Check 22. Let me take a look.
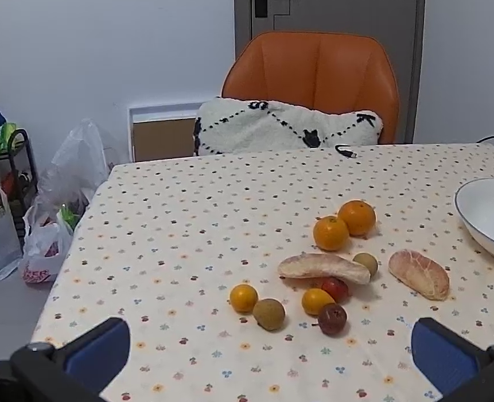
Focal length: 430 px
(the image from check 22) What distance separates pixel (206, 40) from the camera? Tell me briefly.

Around 1.80 metres.

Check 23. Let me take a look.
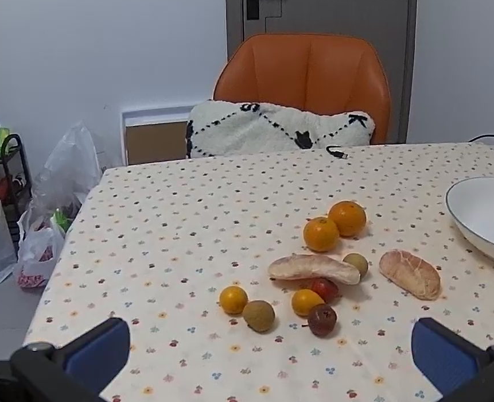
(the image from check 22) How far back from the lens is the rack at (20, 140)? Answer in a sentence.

The rack at (20, 140) sits about 1.80 metres away.

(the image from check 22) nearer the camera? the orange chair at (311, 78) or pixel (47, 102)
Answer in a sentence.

That would be the orange chair at (311, 78).

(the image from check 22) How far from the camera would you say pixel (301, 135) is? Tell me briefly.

Somewhere near 1.07 metres.

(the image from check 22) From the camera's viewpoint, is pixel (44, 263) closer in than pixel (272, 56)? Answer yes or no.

No.

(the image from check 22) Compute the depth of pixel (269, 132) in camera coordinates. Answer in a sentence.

I'd say 1.07 metres.

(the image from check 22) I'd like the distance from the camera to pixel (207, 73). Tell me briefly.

Depth: 1.87 metres.

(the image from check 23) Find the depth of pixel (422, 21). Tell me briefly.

1.77 metres from the camera.

